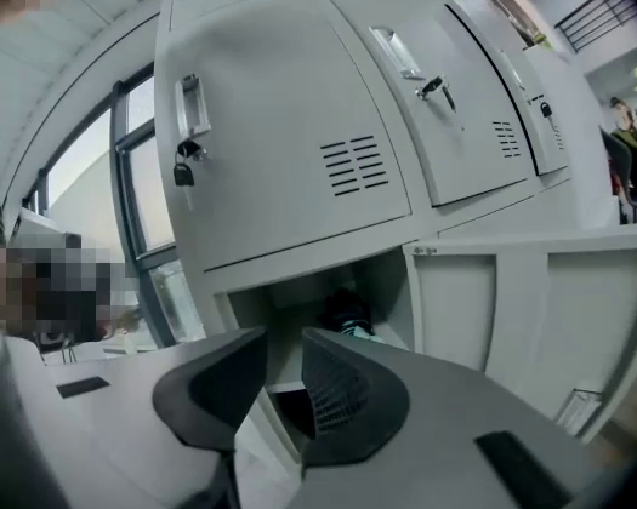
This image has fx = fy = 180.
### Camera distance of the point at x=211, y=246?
Approximately 19.0 centimeters.

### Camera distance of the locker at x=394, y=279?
Approximately 31.3 centimeters.

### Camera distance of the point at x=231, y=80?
Approximately 15.5 centimeters.

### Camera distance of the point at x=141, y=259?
Approximately 80.4 centimeters.

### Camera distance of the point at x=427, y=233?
Approximately 20.9 centimeters.

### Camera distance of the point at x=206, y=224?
Approximately 18.5 centimeters.

